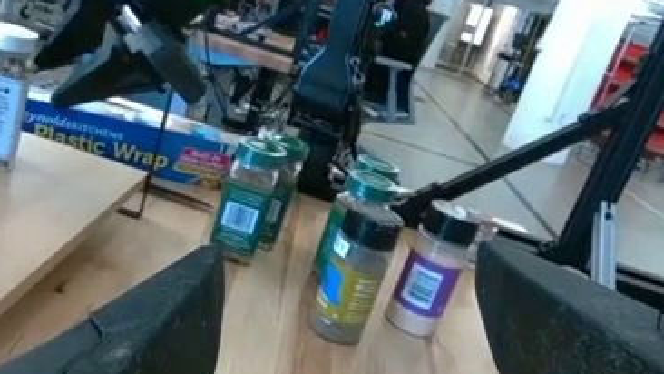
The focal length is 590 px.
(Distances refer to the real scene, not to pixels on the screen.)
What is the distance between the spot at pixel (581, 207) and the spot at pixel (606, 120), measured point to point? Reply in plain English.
Just about 0.11 metres.

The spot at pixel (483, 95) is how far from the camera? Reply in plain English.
Maybe 4.72 metres.

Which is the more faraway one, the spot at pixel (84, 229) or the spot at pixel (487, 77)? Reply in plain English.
Probably the spot at pixel (487, 77).

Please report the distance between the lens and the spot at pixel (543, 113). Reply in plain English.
The depth is 4.41 metres.

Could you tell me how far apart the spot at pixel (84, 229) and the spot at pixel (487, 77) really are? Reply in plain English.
My estimate is 4.71 metres.

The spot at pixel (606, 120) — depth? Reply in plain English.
Estimated at 0.75 metres.

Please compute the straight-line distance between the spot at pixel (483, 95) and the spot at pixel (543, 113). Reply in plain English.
Around 0.51 metres.

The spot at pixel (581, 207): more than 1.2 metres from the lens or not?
no

